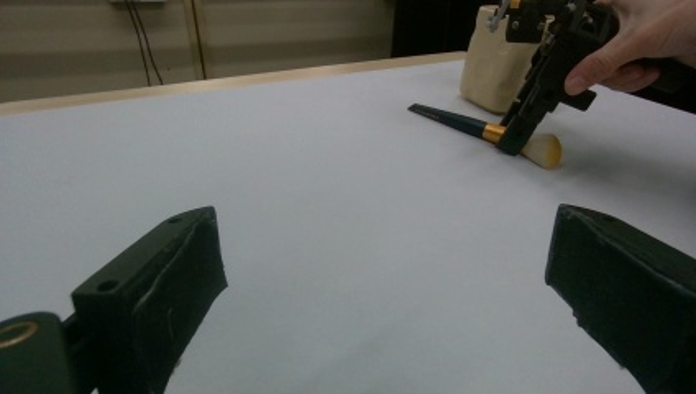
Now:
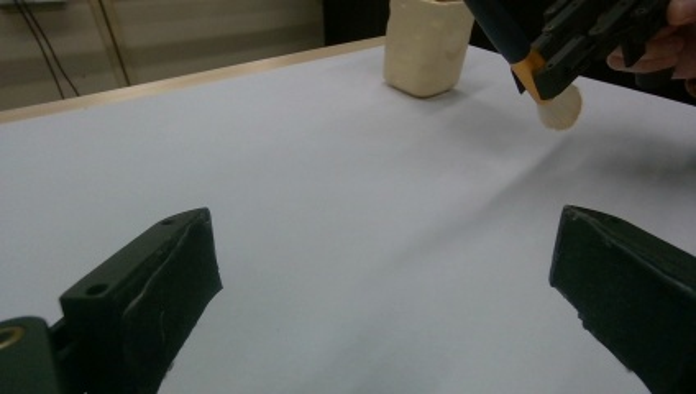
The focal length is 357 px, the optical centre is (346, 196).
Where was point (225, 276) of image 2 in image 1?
[308, 254]
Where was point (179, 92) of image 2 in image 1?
[266, 87]
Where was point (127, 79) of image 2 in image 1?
[204, 74]
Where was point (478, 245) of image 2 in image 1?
hidden
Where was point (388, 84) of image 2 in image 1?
[463, 97]
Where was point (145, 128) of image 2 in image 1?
[236, 116]
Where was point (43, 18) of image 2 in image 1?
[145, 16]
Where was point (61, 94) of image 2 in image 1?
[148, 82]
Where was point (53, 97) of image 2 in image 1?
[139, 85]
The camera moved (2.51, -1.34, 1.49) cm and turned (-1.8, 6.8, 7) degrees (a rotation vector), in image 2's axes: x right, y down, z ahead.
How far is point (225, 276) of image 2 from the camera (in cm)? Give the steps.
Match in image 1: (308, 254)
Lens distortion: small
Without the rotation = (308, 254) rotated by (1.8, -6.8, -7) degrees = (272, 250)
Disparity in x = 272 − 225 = 47 px
Pixels from centre = 272 − 346 = -74 px
Depth = (focal length × move right − pixels from centre × move ahead) / disparity = (357 × 2.51 − (-74) × 1.49) / 47 = (896.07 − (-110.26)) / 47 = 1006.33 / 47 = 21.4 cm
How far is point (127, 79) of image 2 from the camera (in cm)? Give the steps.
Match in image 1: (204, 74)
Lens distortion: small
Without the rotation = (204, 74) rotated by (1.8, -6.8, -7) degrees = (134, 76)
Disparity in x = 134 − 127 = 7 px, too small to triangulate
Depth ≈ 131.9 cm
